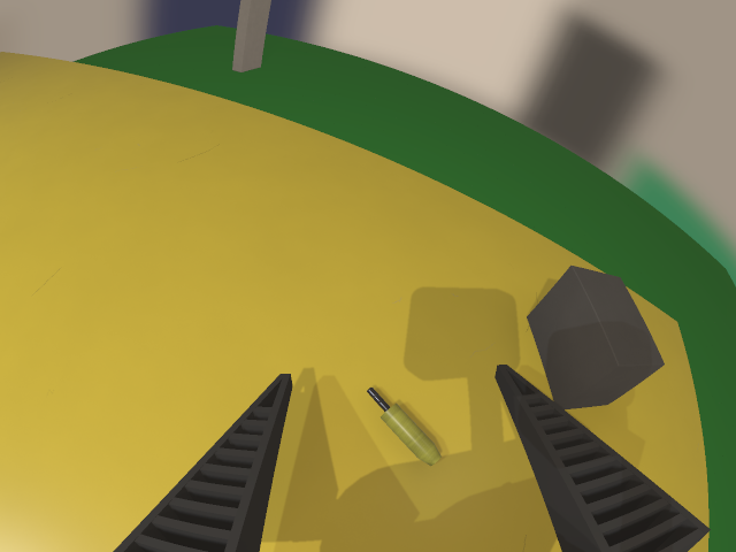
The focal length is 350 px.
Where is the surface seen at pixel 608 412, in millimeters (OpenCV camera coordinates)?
(166, 94, 190)

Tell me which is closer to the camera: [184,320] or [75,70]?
[184,320]

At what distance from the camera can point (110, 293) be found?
160 millimetres

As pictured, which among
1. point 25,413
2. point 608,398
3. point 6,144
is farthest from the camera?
point 6,144

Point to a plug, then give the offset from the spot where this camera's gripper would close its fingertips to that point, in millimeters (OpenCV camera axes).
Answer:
(407, 430), offset (6, 27, 6)

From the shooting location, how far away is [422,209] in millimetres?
287

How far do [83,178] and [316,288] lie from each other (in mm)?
220

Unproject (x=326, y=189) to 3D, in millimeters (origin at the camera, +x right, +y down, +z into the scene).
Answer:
(-33, -69, 273)

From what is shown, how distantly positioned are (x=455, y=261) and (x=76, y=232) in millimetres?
272

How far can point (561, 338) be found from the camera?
0.628 feet

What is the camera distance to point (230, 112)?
1.098 ft

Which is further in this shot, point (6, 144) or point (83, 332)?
point (6, 144)

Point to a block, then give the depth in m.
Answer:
[591, 339], 0.167 m

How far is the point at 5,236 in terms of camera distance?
155mm

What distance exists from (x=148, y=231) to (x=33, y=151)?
213 mm

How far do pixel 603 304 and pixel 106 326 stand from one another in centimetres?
27.7

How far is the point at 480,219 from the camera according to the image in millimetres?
303

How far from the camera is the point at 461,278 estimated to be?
24.1cm

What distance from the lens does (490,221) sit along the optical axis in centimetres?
30.5
